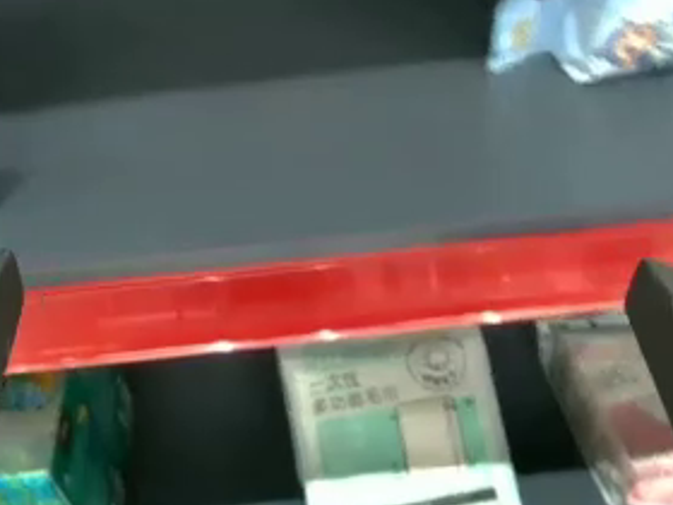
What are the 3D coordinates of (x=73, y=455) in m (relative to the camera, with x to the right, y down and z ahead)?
(-0.198, 0.154, 0.565)

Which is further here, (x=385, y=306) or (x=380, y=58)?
(x=380, y=58)

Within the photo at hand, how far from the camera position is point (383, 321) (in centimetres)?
36.1

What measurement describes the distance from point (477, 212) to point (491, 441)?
35.0 cm

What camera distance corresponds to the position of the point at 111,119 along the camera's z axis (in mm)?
433

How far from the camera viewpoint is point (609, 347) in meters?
0.774

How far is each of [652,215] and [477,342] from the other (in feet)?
1.153

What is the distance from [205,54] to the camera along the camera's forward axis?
1.565 feet

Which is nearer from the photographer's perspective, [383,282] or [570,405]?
[383,282]

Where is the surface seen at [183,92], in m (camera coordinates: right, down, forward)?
(-0.087, -0.089, 0.448)

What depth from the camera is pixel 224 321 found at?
0.354 meters

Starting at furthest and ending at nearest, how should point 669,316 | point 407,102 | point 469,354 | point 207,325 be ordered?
point 469,354, point 407,102, point 207,325, point 669,316

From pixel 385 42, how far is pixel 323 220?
16.1 cm

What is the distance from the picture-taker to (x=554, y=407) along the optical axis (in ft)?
2.471

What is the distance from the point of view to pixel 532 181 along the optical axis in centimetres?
37.8

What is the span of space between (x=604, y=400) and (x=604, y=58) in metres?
0.394

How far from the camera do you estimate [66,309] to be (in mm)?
347

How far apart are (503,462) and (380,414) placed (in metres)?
0.109

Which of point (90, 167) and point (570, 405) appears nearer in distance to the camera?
point (90, 167)

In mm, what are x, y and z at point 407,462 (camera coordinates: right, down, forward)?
(58, 176, 646)

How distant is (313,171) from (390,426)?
0.328 meters

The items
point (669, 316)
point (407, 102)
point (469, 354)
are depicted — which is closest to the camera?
point (669, 316)

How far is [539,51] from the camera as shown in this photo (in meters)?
0.451
